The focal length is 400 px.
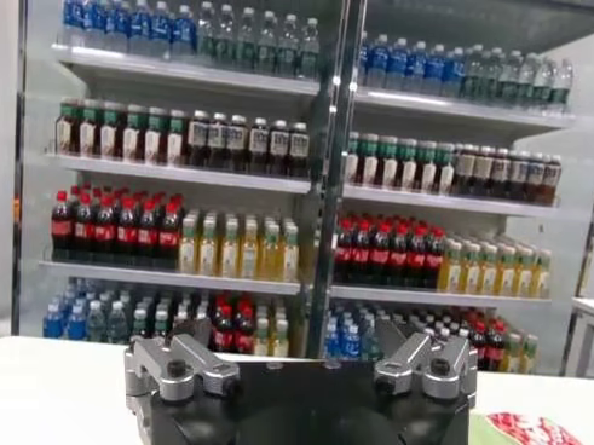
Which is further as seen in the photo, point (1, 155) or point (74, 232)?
point (1, 155)

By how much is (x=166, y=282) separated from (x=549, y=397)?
1080mm

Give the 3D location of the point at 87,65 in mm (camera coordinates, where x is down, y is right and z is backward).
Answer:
(-529, -708, -1294)

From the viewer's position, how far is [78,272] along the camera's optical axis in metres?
1.276

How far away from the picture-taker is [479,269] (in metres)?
1.549

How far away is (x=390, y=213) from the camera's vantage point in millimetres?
1758

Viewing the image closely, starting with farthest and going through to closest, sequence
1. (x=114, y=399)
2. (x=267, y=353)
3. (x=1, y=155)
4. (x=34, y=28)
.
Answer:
(x=1, y=155) → (x=267, y=353) → (x=34, y=28) → (x=114, y=399)

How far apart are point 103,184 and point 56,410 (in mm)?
1267

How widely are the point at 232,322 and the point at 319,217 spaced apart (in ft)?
1.657

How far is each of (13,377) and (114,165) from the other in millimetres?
881

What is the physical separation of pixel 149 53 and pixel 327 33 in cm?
61.2

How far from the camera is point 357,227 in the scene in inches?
58.66

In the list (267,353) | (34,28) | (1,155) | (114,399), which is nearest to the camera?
(114,399)

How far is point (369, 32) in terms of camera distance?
146.4cm

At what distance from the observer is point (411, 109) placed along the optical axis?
1511 mm

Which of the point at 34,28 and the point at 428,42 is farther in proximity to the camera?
the point at 428,42

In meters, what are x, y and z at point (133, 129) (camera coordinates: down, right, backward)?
(-0.314, -0.556, -1.315)

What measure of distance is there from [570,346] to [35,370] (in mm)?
1717

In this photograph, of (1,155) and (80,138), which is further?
(1,155)

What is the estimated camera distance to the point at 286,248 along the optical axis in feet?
4.655

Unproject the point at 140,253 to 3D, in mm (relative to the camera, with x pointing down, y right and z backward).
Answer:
(107, -543, -1345)

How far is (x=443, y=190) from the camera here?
1522mm

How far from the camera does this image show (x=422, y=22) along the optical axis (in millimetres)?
1454
